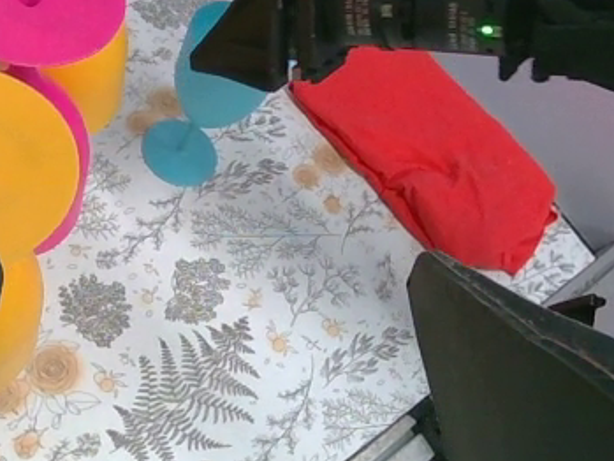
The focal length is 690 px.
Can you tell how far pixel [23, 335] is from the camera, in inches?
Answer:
11.7 in.
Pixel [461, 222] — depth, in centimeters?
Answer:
Approximately 73.0 cm.
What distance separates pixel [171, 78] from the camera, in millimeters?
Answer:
Close to 686 mm.
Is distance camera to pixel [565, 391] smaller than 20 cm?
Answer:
yes
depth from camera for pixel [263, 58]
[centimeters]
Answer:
Around 42.8 cm.
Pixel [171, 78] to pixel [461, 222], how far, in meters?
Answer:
About 0.333 m apart.
